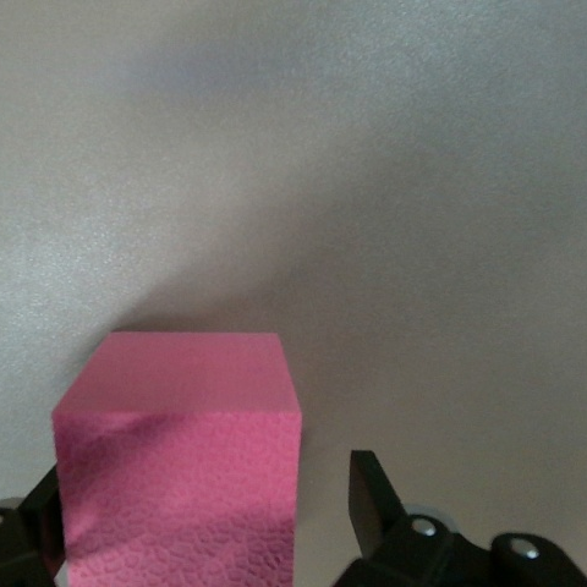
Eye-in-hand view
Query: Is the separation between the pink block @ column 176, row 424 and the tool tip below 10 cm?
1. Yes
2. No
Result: 1
